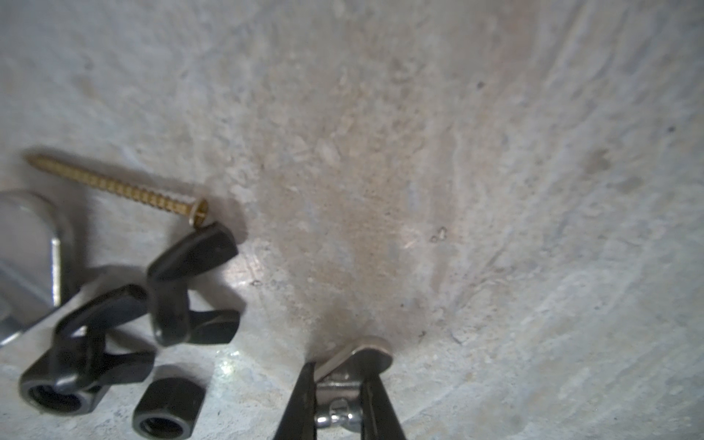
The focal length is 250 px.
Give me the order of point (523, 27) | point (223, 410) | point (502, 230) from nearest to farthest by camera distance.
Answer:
1. point (523, 27)
2. point (502, 230)
3. point (223, 410)

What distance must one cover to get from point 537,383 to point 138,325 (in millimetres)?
161

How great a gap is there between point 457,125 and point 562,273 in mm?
61

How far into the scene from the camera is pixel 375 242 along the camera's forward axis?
7.2 centimetres

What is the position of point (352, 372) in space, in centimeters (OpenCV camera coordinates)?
(0.4, 4.3, 8.4)

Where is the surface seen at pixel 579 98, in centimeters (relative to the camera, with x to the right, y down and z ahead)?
(5.4, -3.0, 5.6)

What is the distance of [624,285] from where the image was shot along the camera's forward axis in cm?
8.4

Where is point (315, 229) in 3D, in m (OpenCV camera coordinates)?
(-0.007, -0.002, 0.069)

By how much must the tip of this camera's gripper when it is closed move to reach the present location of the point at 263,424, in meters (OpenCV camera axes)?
(-0.034, 0.030, 0.020)

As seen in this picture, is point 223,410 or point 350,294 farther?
point 223,410

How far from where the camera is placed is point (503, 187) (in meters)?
0.07

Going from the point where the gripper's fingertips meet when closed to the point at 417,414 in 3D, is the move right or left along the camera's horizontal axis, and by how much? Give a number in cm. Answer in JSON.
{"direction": "right", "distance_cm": 3.8}

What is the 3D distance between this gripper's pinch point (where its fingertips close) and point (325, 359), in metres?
0.008

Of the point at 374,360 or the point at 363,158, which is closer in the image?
the point at 363,158

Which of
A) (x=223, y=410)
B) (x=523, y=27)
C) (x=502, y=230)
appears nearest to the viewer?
(x=523, y=27)

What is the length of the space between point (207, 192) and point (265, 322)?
0.145 ft

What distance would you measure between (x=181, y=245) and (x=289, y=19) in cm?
5.2

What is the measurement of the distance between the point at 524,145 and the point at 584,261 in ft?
0.15

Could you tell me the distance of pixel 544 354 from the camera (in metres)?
0.10

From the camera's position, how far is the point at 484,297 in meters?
0.08

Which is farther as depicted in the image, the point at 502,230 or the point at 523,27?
the point at 502,230

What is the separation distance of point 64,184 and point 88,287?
3.1 centimetres

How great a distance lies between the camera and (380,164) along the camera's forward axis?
0.06m

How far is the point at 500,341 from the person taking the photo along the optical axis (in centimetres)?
9.5

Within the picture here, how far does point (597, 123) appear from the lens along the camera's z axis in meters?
0.06

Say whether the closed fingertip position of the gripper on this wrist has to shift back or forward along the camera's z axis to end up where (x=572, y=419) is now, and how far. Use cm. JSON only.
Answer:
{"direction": "forward", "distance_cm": 3.1}

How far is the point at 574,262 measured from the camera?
3.08 inches
